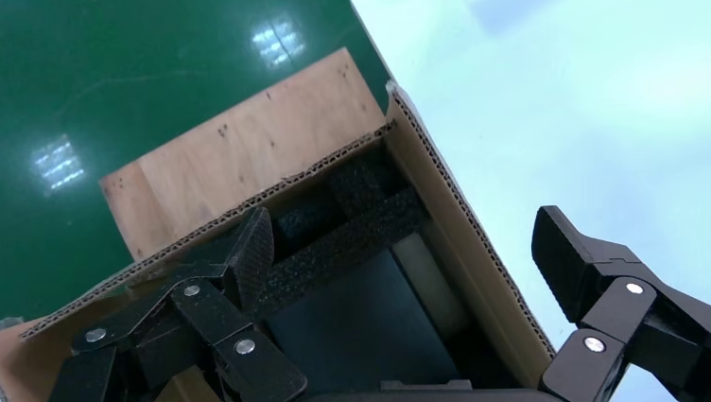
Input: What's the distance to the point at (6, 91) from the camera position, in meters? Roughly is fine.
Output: Depth: 0.43 meters.
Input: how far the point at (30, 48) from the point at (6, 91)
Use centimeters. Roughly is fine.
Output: 5 centimeters or so.
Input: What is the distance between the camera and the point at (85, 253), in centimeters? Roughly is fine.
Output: That's 43 centimeters.
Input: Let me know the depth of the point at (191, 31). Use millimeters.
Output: Around 427 millimeters.
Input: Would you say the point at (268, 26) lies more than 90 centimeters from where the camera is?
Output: No.
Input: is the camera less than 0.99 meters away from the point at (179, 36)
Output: Yes.
